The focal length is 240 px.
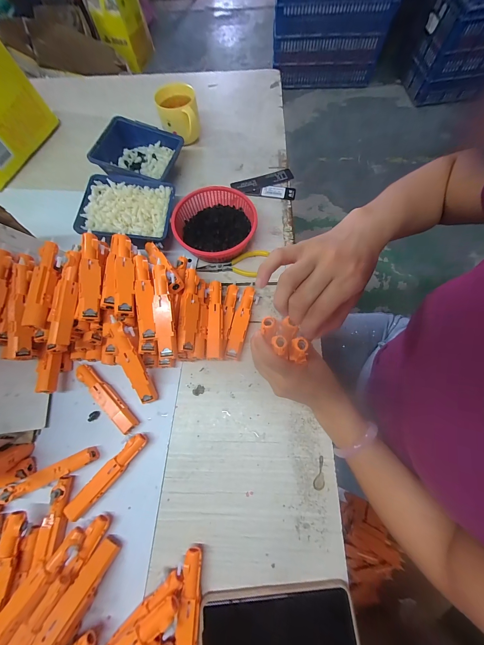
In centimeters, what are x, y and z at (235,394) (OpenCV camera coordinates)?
(-1.0, 10.6, 35.5)

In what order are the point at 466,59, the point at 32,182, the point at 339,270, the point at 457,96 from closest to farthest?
the point at 339,270, the point at 32,182, the point at 466,59, the point at 457,96

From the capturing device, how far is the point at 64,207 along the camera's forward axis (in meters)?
0.459

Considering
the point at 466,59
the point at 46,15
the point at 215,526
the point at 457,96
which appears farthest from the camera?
the point at 457,96

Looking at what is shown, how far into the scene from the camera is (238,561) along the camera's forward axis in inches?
11.35

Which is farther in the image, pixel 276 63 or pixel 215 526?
pixel 276 63

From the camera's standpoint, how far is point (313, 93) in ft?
5.396

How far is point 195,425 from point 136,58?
6.726 ft

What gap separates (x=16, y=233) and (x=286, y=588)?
22.55 inches

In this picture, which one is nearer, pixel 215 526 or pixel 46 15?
pixel 215 526

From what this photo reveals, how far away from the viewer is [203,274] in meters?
0.411

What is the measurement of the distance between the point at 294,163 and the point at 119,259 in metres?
1.479

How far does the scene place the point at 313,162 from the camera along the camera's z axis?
146.4 centimetres

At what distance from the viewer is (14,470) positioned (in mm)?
309

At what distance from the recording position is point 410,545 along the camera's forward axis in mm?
260

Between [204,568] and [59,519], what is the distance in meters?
0.186

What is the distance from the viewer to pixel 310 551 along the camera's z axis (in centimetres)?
28.6

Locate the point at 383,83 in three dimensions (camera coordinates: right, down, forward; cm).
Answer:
(95.8, -161.6, 163.5)

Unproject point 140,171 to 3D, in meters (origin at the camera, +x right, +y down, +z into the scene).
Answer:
(-0.190, -0.282, 0.452)

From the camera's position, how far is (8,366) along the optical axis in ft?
1.086

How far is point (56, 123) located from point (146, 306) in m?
0.545

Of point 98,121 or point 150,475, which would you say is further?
point 98,121

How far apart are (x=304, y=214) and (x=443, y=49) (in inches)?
52.60
